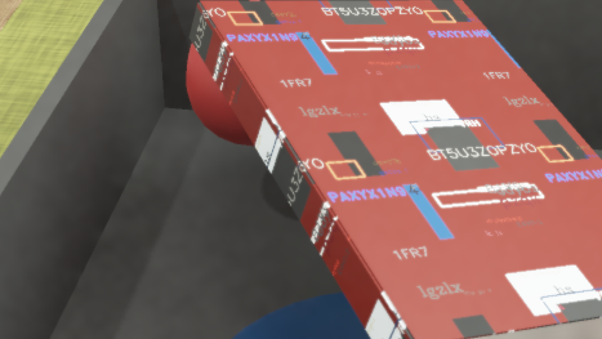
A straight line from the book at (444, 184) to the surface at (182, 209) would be 25.1 centimeters long.
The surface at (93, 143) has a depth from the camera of 72.5 centimeters.
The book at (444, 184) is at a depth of 56.9 centimeters.
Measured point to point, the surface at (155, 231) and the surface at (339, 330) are 15.0 centimeters apart.
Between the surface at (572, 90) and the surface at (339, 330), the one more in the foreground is the surface at (339, 330).
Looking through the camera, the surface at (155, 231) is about 76.1 centimeters away.
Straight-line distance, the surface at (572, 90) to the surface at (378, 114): 25.4 centimeters.
